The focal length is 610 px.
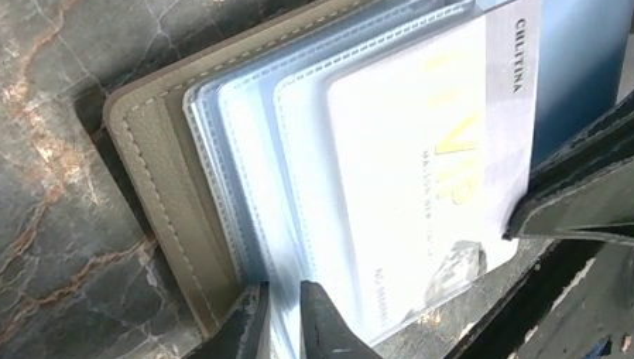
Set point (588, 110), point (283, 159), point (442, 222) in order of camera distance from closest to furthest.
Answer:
point (283, 159) → point (442, 222) → point (588, 110)

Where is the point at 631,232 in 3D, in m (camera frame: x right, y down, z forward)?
(0.091, 0.016, 0.180)

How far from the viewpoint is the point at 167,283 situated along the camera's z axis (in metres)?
0.13

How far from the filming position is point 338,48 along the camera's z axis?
0.13 meters

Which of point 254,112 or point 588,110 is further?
point 588,110

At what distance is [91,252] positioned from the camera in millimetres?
120

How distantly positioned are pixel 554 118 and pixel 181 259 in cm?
11.4

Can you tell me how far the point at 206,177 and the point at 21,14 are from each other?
1.73 inches

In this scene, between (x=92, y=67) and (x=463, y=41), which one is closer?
(x=92, y=67)

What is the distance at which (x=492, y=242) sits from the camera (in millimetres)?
173

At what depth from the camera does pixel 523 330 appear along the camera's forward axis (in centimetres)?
27.2

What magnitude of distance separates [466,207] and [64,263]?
9.9 centimetres

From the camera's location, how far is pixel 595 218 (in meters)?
0.17

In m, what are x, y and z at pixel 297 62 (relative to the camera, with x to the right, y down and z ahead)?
(-0.004, -0.023, 0.123)

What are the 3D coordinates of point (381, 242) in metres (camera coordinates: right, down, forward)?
(0.016, 0.016, 0.150)

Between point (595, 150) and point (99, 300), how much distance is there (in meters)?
0.13

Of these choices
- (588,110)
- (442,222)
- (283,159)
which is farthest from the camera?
(588,110)

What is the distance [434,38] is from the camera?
0.13m

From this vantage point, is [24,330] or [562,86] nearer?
[24,330]

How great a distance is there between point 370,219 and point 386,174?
0.01 m

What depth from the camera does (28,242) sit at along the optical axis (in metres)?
0.11

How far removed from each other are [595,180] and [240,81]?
10.1 cm

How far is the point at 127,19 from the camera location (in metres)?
0.12
